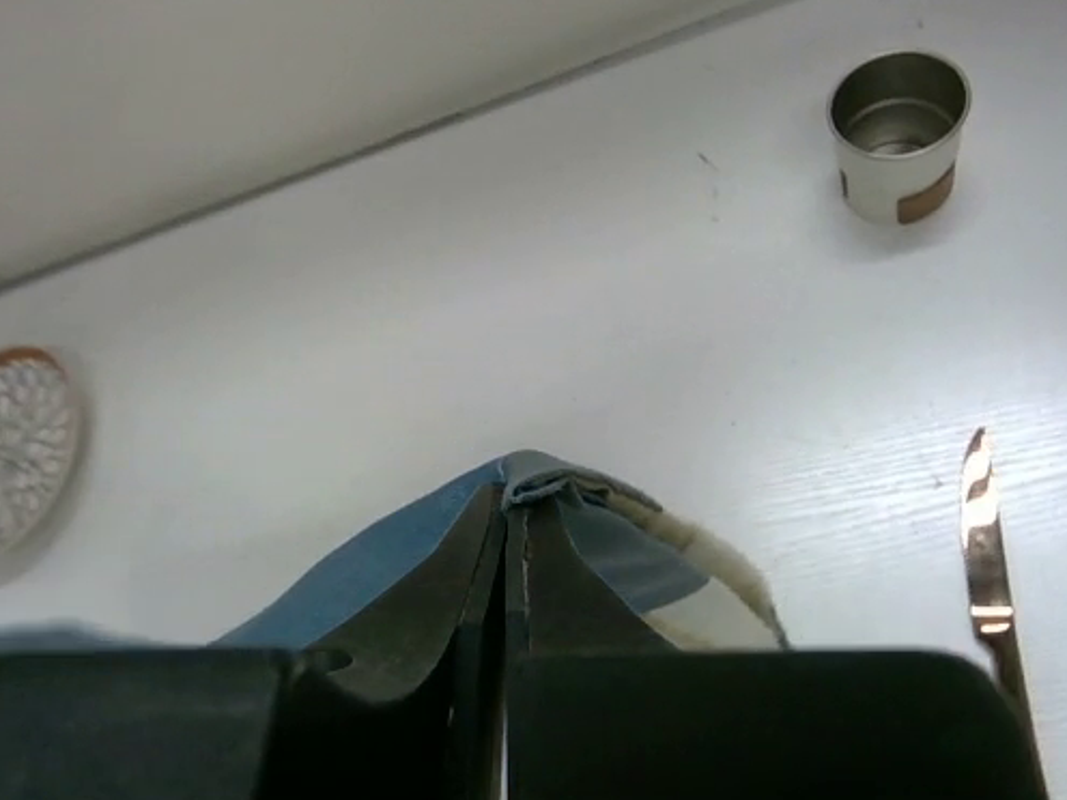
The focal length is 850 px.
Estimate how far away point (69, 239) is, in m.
0.827
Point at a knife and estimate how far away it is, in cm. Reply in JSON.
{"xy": [984, 549], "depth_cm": 45.6}
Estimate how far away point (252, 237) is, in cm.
75.9
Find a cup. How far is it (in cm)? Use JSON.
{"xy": [898, 112], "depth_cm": 51.7}
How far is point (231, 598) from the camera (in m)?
0.620
